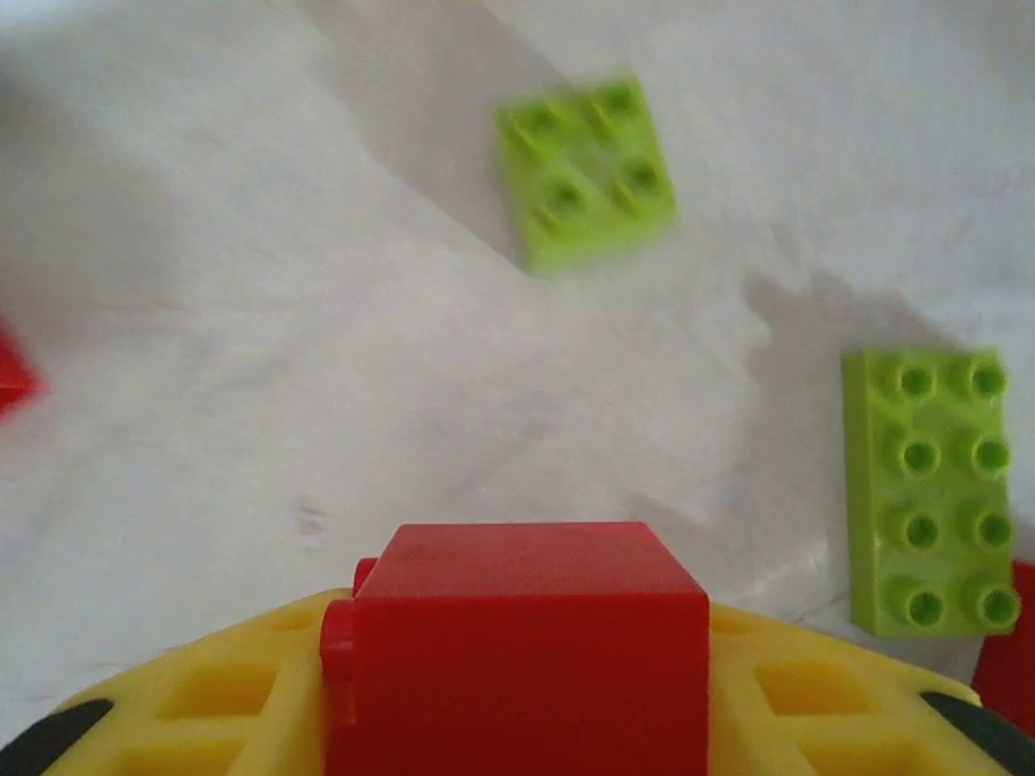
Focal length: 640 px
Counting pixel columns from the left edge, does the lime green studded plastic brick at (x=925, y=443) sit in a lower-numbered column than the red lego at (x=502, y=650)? no
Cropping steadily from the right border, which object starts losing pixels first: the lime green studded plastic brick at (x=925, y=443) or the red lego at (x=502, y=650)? the lime green studded plastic brick
